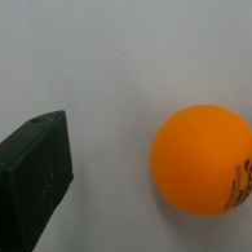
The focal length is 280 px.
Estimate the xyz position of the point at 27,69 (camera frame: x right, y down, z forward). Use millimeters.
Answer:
(-47, -28, 144)

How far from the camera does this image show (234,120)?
88 millimetres

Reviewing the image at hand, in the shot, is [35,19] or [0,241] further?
[35,19]

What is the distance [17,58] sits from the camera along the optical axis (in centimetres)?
14.6

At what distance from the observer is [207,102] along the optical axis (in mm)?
125

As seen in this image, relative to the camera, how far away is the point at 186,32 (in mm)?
132

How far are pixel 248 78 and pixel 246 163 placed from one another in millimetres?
56

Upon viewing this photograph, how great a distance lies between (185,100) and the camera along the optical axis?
127mm

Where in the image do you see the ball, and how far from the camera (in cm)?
(206, 159), 8.5 cm

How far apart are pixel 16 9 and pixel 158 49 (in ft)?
0.250

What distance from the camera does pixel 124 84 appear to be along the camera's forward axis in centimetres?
13.3

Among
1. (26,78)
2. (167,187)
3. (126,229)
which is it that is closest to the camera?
(167,187)

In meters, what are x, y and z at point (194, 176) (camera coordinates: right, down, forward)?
(0.022, 0.016, 0.087)

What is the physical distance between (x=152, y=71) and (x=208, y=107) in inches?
1.77

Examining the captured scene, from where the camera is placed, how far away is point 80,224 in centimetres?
12.7

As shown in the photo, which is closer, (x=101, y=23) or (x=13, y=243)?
(x=13, y=243)

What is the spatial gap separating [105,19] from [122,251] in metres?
0.108

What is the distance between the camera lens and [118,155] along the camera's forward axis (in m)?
0.128
